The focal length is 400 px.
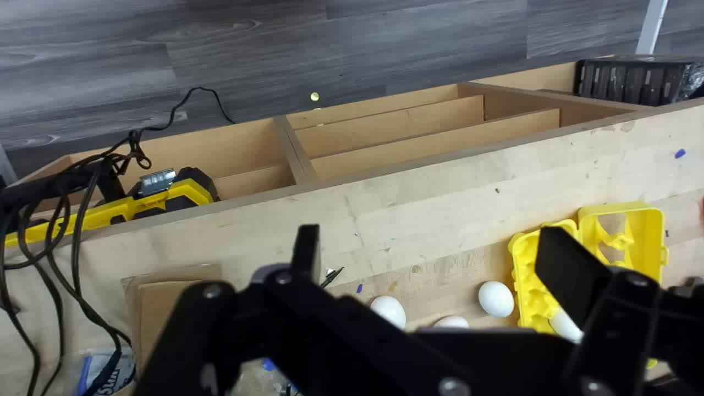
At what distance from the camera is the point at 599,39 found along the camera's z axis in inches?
60.80

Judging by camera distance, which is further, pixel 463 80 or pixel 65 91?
pixel 463 80

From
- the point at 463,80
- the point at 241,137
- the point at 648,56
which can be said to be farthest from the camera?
the point at 463,80

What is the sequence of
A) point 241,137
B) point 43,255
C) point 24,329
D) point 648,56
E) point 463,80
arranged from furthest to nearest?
point 463,80 → point 648,56 → point 241,137 → point 24,329 → point 43,255

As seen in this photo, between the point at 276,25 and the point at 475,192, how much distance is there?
3.181ft

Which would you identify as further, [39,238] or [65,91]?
[65,91]

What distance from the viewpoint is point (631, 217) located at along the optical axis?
0.57m

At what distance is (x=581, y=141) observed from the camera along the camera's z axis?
0.56 m

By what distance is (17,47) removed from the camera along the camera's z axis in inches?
43.52

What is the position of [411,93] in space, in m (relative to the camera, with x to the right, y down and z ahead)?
(0.163, -0.304, 1.158)

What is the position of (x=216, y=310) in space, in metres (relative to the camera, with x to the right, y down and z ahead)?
(-0.034, 0.027, 0.099)

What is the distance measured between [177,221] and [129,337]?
16.4 cm

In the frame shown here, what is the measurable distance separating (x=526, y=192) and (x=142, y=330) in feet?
1.67

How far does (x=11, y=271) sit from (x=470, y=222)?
1.807ft

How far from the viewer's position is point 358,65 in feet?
4.45

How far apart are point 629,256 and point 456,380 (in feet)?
2.16

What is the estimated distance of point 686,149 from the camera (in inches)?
23.83

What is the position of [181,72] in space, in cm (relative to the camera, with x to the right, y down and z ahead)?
(-52.7, -38.6, 122.8)

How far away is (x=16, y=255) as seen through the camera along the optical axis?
441mm

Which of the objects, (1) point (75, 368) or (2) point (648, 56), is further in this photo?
(2) point (648, 56)

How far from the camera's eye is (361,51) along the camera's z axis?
1.34 m

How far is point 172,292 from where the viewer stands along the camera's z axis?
1.457 feet

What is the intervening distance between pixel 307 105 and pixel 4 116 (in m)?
0.87
